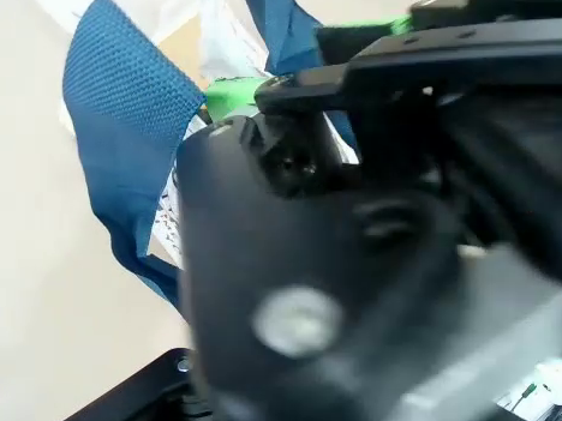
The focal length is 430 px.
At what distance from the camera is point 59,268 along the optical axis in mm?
365

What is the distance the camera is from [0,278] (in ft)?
1.16

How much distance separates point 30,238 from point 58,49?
0.18 m

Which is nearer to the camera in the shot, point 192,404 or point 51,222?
point 192,404

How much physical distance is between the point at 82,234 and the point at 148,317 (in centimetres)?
9.8

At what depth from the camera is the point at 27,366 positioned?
0.36 metres

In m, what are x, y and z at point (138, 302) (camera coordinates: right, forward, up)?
(-0.133, 0.382, -0.085)

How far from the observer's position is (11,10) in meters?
0.34

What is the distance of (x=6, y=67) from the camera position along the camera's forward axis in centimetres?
34.1

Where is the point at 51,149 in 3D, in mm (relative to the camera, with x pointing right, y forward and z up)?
(-211, 357, 56)

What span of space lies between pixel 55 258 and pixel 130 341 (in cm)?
10.4

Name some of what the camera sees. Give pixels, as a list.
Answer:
- blue handle (124,108)

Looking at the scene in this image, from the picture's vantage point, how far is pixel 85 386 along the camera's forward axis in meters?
0.37

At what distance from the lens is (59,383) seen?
368mm

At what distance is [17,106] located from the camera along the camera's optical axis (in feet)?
1.14

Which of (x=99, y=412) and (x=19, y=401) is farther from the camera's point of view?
(x=19, y=401)

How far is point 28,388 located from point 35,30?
0.35 m
